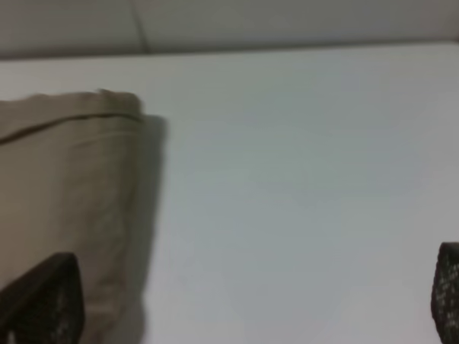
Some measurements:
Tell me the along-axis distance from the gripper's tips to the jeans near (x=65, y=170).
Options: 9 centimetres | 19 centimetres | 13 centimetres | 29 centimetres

29 centimetres

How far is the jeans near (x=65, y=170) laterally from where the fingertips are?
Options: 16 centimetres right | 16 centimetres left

16 centimetres left

